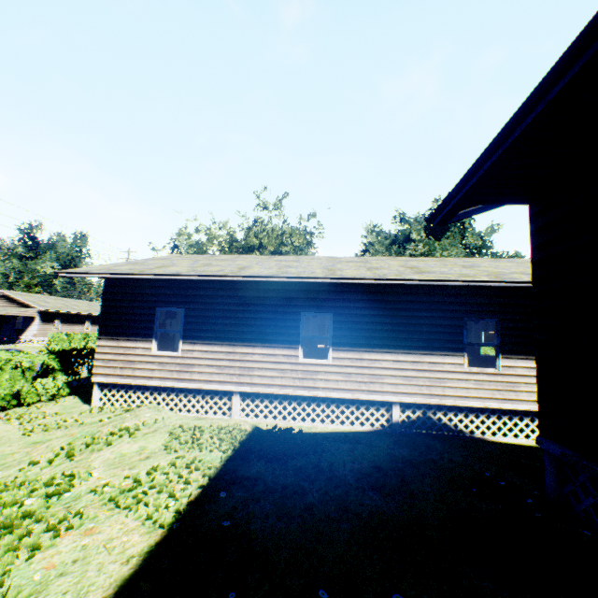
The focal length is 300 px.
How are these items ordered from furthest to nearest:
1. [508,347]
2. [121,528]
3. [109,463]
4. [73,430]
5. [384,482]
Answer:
[508,347]
[73,430]
[109,463]
[384,482]
[121,528]

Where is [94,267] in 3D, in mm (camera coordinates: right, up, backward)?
(-7127, 1093, -10438)

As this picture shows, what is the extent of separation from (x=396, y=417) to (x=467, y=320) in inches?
144

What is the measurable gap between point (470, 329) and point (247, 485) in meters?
18.4

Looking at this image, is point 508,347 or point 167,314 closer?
point 508,347

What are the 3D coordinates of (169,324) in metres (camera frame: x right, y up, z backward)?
(-6.34, -1.26, -14.65)

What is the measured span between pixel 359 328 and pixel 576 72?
7.73 m

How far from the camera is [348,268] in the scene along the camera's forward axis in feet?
34.0

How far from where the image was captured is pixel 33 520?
3088 mm

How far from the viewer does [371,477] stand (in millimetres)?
4430

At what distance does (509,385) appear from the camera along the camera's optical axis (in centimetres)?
880

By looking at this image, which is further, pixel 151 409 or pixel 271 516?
pixel 151 409

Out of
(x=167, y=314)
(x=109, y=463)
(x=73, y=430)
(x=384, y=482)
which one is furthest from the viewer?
(x=167, y=314)

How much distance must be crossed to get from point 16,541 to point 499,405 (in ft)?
33.9

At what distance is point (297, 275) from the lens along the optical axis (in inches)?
346

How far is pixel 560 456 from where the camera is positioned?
370 centimetres

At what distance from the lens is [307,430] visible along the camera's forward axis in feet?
29.3

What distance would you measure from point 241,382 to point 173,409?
9.68ft

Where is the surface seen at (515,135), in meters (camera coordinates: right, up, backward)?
(2.12, 1.60, -2.93)

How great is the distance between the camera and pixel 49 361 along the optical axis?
35.4 ft

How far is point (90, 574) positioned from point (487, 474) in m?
5.13

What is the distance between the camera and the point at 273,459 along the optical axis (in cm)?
490
